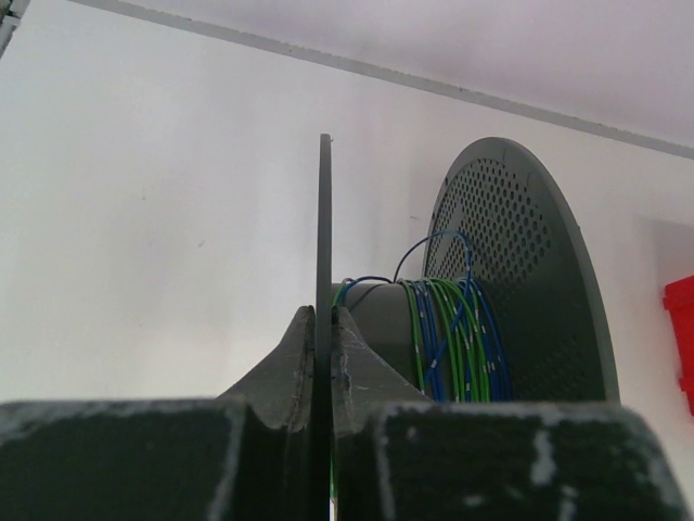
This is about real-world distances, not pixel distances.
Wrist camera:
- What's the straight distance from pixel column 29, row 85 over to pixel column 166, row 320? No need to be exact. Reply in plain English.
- That's roughly 11 inches.
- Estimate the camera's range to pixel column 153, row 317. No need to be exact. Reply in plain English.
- Somewhere near 16 inches.
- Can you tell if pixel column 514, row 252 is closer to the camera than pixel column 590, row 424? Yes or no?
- No.
